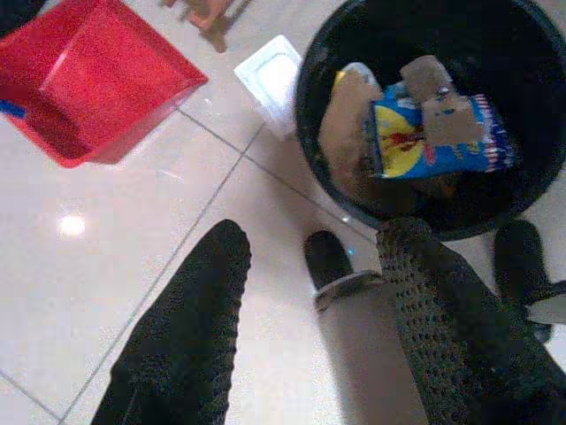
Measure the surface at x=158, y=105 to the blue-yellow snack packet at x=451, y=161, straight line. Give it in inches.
17.1
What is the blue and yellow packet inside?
The blue and yellow packet is in the round black bin.
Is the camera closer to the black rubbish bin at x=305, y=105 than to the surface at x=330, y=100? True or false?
true
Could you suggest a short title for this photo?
Gripper Above a Tiled Floor
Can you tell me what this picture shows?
Two dark gripper fingers reach over a shiny pale tiled floor, with a round black bin holding rubbish, a red plastic container and someone's feet in dark footwear nearby.
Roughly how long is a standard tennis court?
A standard tennis court is about 23.8 metres, or 78 feet, long.
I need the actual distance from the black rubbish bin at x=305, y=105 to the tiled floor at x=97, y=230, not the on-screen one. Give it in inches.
16.9
